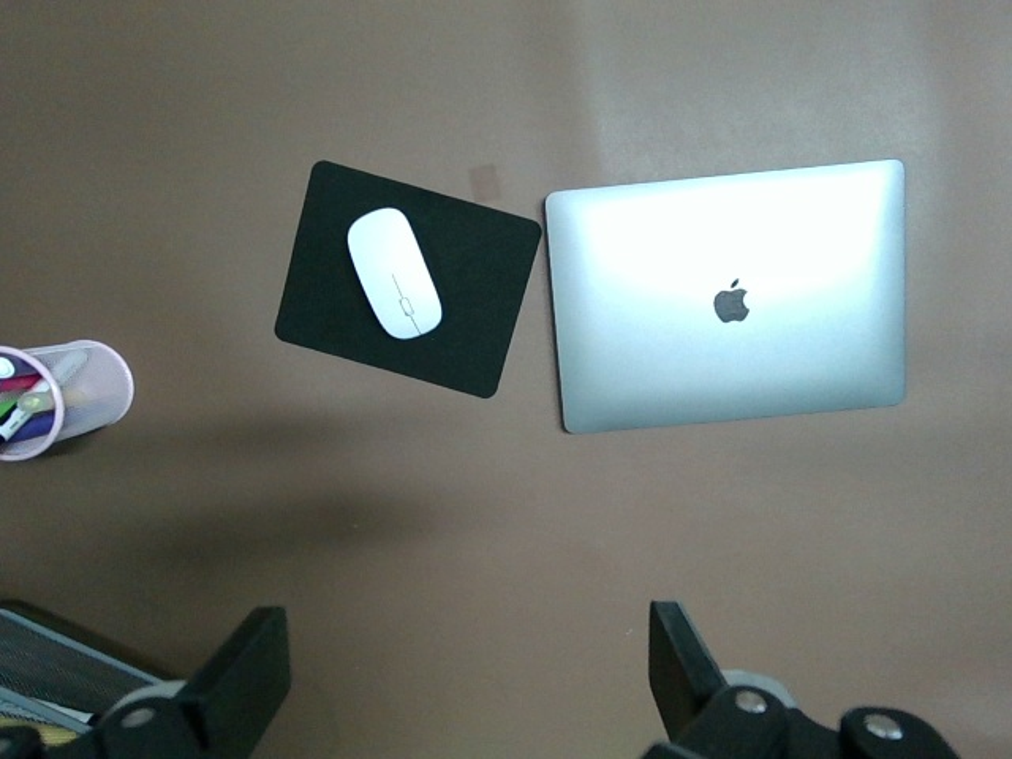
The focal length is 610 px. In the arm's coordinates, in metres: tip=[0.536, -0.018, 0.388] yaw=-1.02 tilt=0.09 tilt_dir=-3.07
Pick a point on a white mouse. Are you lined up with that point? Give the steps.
White mouse: pixel (391, 269)
Going straight down, the gripper lands at: (516, 384)
Gap right in the image ≈ -0.103 m
Gap up in the image ≈ 0.102 m
Image right, in the arm's axes = (cos(yaw), sin(yaw)) = (cos(-1.02), sin(-1.02)) = (0.523, -0.852)
Image up, in the arm's axes = (-sin(yaw), cos(yaw)) = (0.852, 0.523)
Move = gap right * image right + gap up * image up = -0.103 * (0.523, -0.852) + 0.102 * (0.852, 0.523) = (0.033, 0.141) m
Target = tip + move = (0.536, -0.018) + (0.033, 0.141) = (0.569, 0.123) m
Distance to move = sqrt(0.033^2 + 0.141^2) = 0.145 m
Lined up (within 0.02 m)? 0.145 >= 0.02, so no
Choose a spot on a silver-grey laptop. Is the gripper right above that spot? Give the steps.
Silver-grey laptop: pixel (718, 299)
Going straight down, the gripper lands at: (516, 384)
Gap right in the image ≈ 0.176 m
Gap up in the image ≈ 0.072 m
Image right, in the arm's axes = (cos(yaw), sin(yaw)) = (cos(-1.02), sin(-1.02)) = (0.523, -0.852)
Image up, in the arm's axes = (-sin(yaw), cos(yaw)) = (0.852, 0.523)
Move = gap right * image right + gap up * image up = 0.176 * (0.523, -0.852) + 0.072 * (0.852, 0.523) = (0.153, -0.112) m
Target = tip + move = (0.536, -0.018) + (0.153, -0.112) = (0.689, -0.130) m
Distance to move = sqrt(0.153^2 + (-0.112)^2) = 0.190 m
Lined up (within 0.02 m)? 0.190 >= 0.02, so no
